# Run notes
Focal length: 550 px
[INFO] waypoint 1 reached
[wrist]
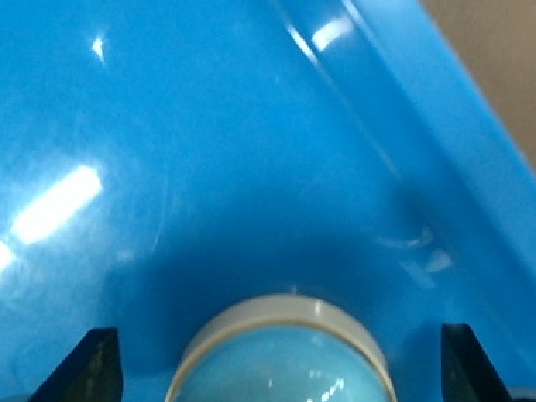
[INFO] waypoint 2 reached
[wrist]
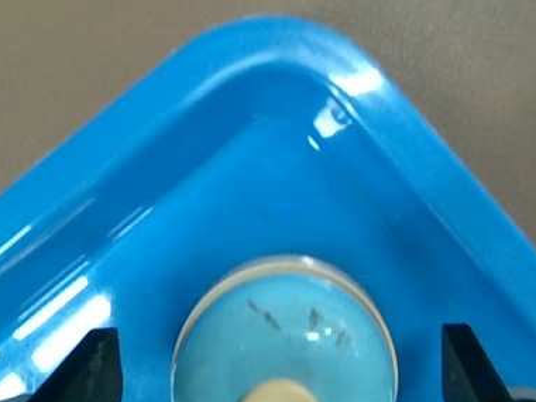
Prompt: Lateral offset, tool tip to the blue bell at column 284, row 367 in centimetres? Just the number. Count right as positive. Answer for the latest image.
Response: 0.3

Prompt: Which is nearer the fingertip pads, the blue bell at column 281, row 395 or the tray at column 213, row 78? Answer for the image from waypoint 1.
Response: blue bell

